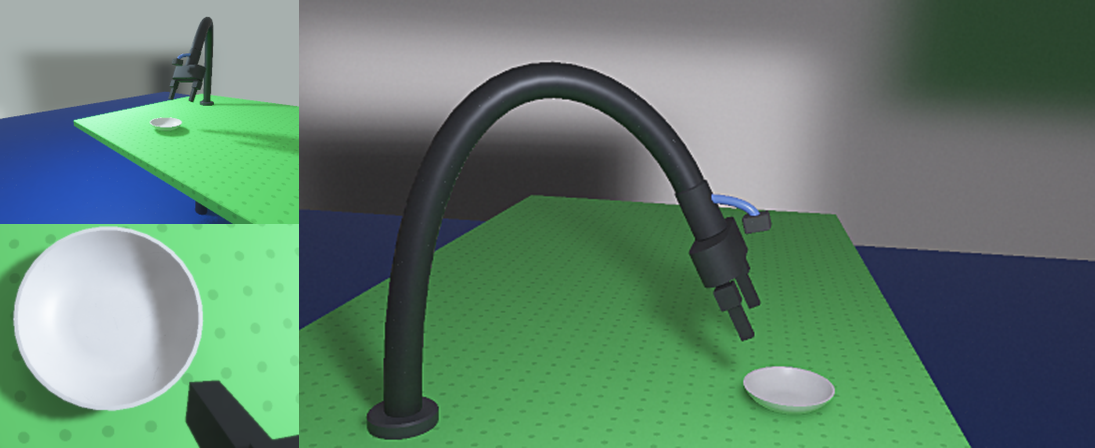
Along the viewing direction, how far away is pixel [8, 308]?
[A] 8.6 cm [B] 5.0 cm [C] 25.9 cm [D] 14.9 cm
C
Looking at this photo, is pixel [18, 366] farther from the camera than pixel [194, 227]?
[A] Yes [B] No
B
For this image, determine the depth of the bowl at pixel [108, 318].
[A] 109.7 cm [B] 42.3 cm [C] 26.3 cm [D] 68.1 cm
C
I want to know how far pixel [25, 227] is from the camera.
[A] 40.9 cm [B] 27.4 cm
B
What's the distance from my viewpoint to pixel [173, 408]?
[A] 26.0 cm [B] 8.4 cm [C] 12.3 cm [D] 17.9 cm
A
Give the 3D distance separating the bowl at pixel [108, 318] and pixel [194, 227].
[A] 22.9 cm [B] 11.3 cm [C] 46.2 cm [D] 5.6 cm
B
